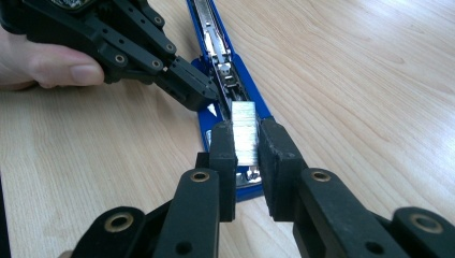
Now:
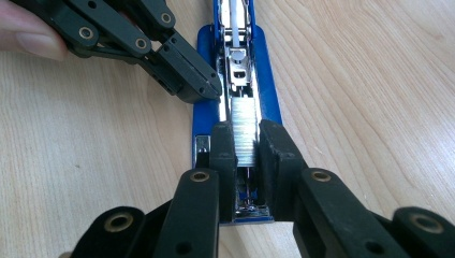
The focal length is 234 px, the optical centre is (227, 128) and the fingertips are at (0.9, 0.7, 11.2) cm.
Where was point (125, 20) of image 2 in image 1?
[143, 50]
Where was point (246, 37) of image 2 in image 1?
[228, 56]
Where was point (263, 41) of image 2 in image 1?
[241, 62]
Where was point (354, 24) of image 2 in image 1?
[305, 41]
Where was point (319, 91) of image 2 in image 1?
[294, 90]
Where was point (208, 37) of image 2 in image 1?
[199, 65]
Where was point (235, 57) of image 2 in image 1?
[223, 68]
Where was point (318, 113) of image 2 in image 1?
[305, 112]
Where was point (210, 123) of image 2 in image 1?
[213, 124]
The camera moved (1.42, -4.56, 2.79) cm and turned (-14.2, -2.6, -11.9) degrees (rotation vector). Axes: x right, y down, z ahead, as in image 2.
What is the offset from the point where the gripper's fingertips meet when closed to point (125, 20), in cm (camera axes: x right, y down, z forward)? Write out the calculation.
Match in image 1: (143, 50)
Lens distortion: small
With the camera's turn undone = (143, 50) rotated by (14.2, 2.6, 11.9) degrees = (171, -37)
Disparity in y = -37 − 20 = -57 px
Pixels from centre = -37 − 128 = -165 px
Depth = (focal length × move down − pixels from centre × move ahead) / disparity = (234 × (-4.56) − (-165) × 2.79) / (-57) = (-1067.04 − (-460.35)) / (-57) = -606.69 / (-57) = 10.6 cm
Right of the camera = (x − centre x) × depth / focal length = (125 − 227) × 10.6 / 234 = -4.6 cm
Down from the camera = (y − centre y) × depth / focal length = (20 − 128) × 10.6 / 234 = -4.9 cm
Offset = (right, down, depth) − fingertips = (-4.6, -4.9, 10.6) − (0.9, 0.7, 11.2) = (-5.5, -5.6, -0.6) cm
Between the fingers? no
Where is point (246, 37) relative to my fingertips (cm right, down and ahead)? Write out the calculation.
Match in image 1: (228, 56)
Lens distortion: small
With the camera's turn undone = (228, 56) rotated by (14.2, 2.6, 11.9) degrees = (262, -11)
Disparity in y = -11 − 37 = -48 px
Pixels from centre = -11 − 128 = -139 px
Depth = (focal length × move down − pixels from centre × move ahead) / disparity = (234 × (-4.56) − (-139) × 2.79) / (-48) = (-1067.04 − (-387.81)) / (-48) = -679.23 / (-48) = 14.2 cm
Right of the camera = (x − centre x) × depth / focal length = (246 − 227) × 14.2 / 234 = 1.2 cm
Down from the camera = (y − centre y) × depth / focal length = (37 − 128) × 14.2 / 234 = -5.5 cm
Offset = (right, down, depth) − fingertips = (1.2, -5.5, 14.2) − (0.9, 0.7, 11.2) = (0.3, -6.2, 3.0) cm
Between the fingers? no
